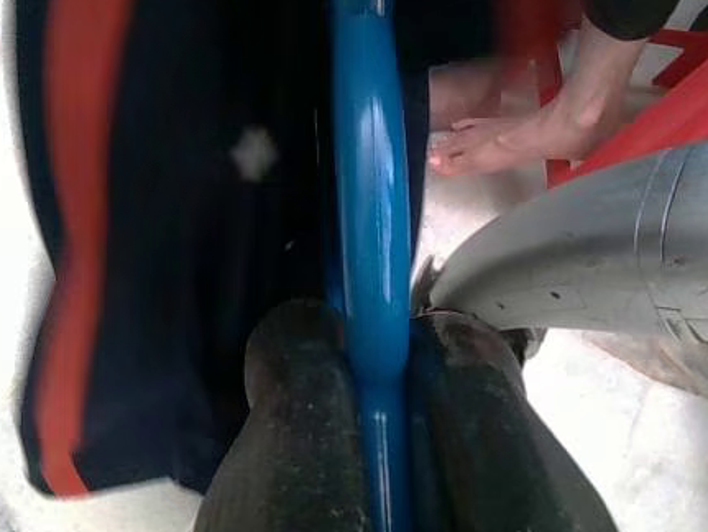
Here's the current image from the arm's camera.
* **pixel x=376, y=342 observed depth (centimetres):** 8
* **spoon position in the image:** spoon not visible
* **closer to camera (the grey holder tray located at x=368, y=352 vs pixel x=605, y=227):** not in the image
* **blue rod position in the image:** x=370, y=275
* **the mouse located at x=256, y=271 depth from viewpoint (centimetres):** not visible
